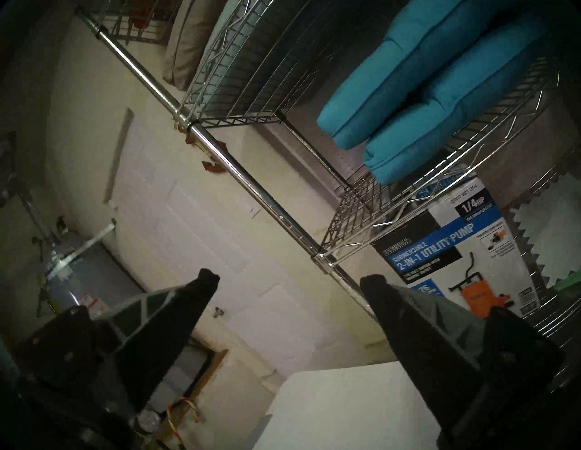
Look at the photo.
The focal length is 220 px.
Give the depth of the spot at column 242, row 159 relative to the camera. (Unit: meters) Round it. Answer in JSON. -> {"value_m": 0.94}
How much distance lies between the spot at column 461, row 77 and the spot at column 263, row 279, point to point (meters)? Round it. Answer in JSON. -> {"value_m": 1.18}
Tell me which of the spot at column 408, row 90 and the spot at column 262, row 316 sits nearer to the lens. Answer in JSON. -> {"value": "spot at column 408, row 90"}
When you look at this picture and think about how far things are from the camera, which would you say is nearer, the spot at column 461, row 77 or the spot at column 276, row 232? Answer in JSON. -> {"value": "spot at column 461, row 77"}
